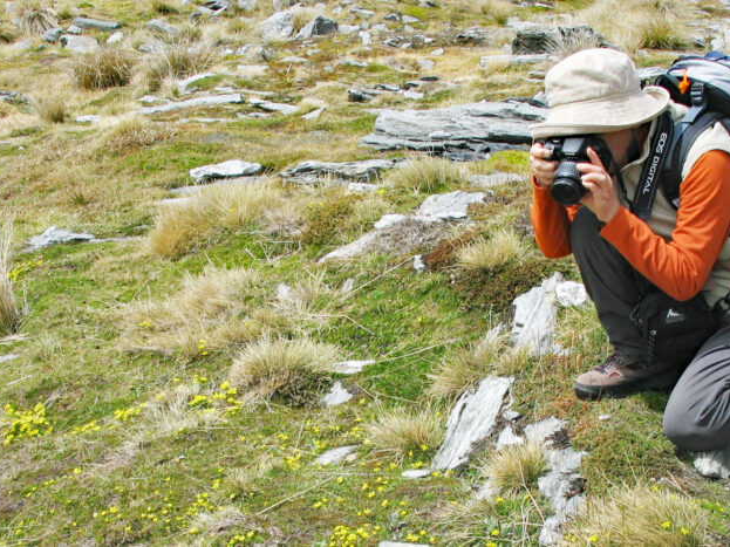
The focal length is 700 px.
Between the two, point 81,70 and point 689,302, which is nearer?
point 689,302

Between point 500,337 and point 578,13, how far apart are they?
19176mm

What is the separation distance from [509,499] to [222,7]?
96.1 feet

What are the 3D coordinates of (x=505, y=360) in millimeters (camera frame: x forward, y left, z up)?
(3816, -757, -468)

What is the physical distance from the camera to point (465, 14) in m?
23.9

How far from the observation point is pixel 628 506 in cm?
255

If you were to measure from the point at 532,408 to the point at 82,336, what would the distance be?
142 inches

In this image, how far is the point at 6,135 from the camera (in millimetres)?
12839

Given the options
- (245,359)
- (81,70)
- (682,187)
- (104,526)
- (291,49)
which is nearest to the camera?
(682,187)

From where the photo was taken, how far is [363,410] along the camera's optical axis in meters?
4.08

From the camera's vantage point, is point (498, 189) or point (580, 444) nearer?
point (580, 444)

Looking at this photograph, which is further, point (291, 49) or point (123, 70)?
point (291, 49)

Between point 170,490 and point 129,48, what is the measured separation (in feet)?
59.3

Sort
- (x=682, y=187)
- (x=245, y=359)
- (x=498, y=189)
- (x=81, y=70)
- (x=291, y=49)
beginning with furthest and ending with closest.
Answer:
(x=291, y=49) → (x=81, y=70) → (x=498, y=189) → (x=245, y=359) → (x=682, y=187)

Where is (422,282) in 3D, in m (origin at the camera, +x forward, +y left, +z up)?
(5.13, -0.42, -0.07)

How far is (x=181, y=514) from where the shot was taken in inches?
129

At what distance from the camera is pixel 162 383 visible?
464 cm

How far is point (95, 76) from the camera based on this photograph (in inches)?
646

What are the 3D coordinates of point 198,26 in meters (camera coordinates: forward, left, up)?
(23.89, 5.72, 8.50)

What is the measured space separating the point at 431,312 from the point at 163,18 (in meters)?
26.1

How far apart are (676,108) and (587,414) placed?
1384 mm

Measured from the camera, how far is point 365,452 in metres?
3.67

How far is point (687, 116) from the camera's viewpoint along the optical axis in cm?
278
